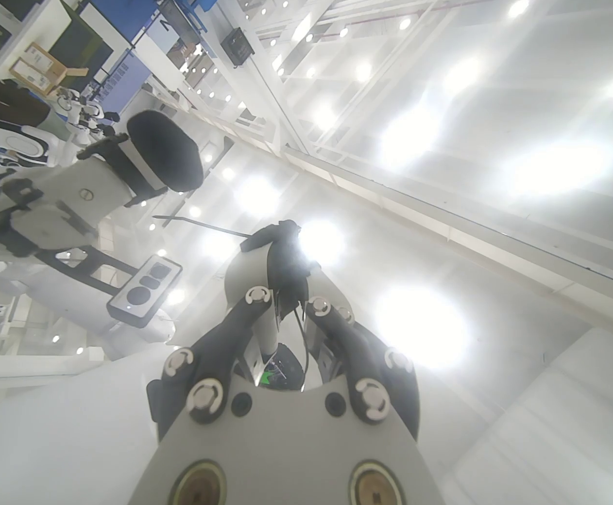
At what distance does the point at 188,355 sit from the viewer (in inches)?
2.63

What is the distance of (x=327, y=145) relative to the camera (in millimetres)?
5093

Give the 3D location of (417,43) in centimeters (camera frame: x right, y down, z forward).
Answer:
(195.1, -370.5, 392.4)

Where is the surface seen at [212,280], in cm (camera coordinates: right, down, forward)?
(-226.4, 66.5, 501.6)

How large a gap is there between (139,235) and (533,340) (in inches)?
307.08

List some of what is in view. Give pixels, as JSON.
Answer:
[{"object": "tie", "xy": [198, 224]}]

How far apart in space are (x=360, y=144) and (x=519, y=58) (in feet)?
7.407

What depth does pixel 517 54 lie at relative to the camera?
3.073 meters

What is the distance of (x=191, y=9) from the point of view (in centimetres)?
380.1

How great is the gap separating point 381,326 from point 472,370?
1204 millimetres

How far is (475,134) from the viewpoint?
3224 mm

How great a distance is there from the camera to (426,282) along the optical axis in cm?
348.4

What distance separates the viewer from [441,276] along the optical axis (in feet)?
11.154

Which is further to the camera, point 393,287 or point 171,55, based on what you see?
point 171,55

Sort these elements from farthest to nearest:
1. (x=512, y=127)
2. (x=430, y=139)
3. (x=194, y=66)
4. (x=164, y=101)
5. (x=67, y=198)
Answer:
(x=164, y=101) → (x=194, y=66) → (x=430, y=139) → (x=512, y=127) → (x=67, y=198)

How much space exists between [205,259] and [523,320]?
5734 millimetres

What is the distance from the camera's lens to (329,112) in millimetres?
5066

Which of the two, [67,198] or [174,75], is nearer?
[67,198]
